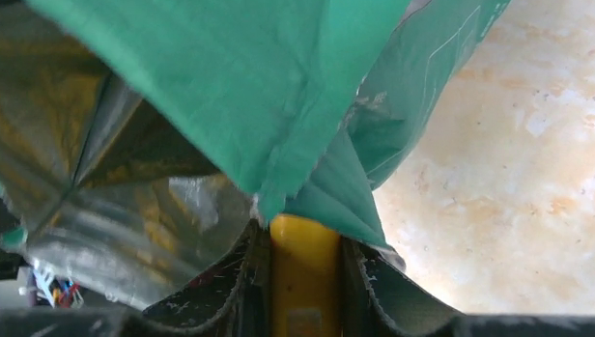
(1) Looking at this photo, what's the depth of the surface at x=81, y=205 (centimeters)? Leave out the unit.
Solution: 12.9
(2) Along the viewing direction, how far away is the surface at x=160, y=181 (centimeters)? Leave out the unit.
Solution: 13.7
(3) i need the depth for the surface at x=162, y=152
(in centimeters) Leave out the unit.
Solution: 13.4
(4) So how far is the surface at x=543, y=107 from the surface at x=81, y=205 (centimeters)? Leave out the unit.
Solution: 27.4
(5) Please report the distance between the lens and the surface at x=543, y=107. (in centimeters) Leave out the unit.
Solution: 26.9
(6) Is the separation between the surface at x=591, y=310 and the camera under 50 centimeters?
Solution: yes
